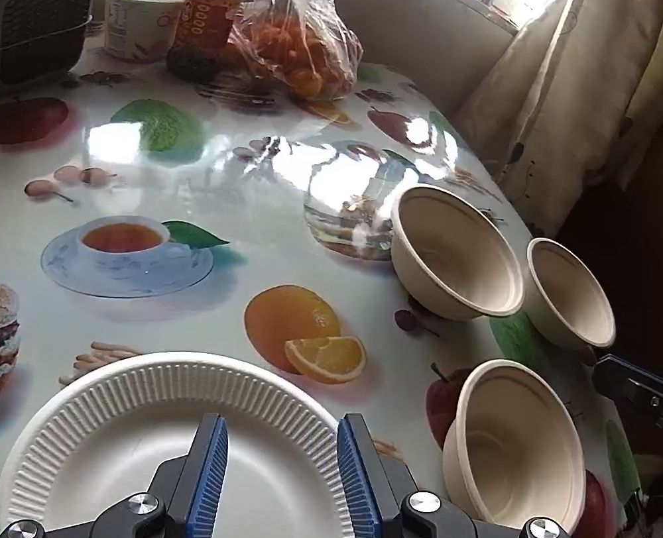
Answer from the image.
(1) How far from the camera would you say the surface at (490,326) is?
Solution: About 344mm.
(2) By what amount is the surface at (82,87) deeper than the surface at (447,479)?
Solution: About 107mm.
(3) How far from the surface at (490,326) is the surface at (29,364)?
Solution: About 348mm.
(4) Along the viewing direction, how far away is the surface at (573,430)?
Solution: About 244mm.
(5) How far into the scene is the surface at (43,174), counting from the camera?
Solution: About 239mm.
